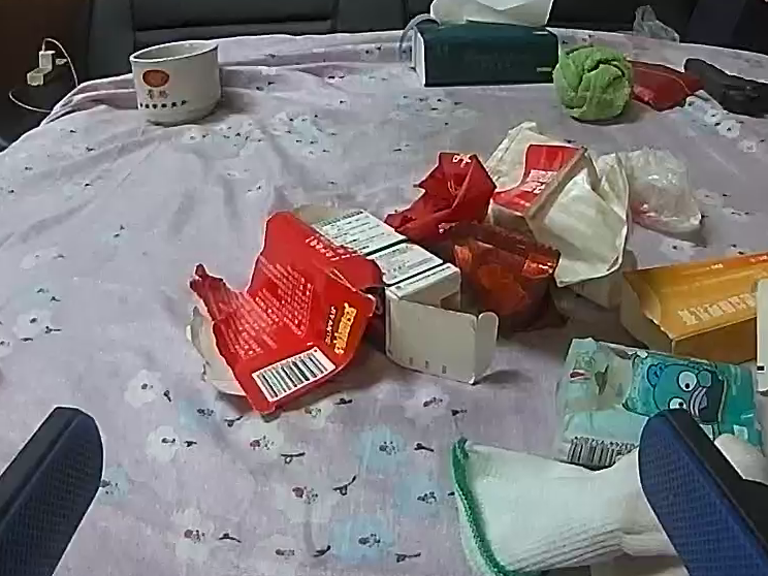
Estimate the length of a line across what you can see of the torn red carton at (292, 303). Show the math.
Physical size ≈ 8.0 cm
Endpoints: (205, 362), (362, 256)
Size in the image = √((362 - 205)² + (362 - 256)²) = 189 px
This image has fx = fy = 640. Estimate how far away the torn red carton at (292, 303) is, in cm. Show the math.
Distance = focal length × physical size / size in the image = 640 × 8.0 / 189 = 27.1 cm
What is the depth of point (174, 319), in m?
0.30
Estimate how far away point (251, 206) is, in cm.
40.5
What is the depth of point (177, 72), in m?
0.55
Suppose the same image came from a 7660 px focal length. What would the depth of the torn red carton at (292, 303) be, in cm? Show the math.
Distance = focal length × physical size / size in the image = 7660 × 8.0 / 189 = 324.2 cm
